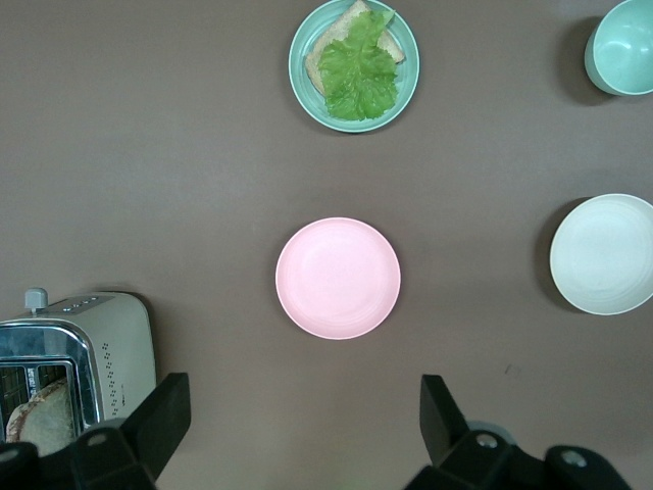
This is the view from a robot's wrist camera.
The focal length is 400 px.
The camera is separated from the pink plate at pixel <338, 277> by 26 in.
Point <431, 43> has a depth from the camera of 24 in.
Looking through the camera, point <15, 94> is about 25 in away.
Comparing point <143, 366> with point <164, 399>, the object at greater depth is point <143, 366>.
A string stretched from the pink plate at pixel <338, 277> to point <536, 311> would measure 14 in.
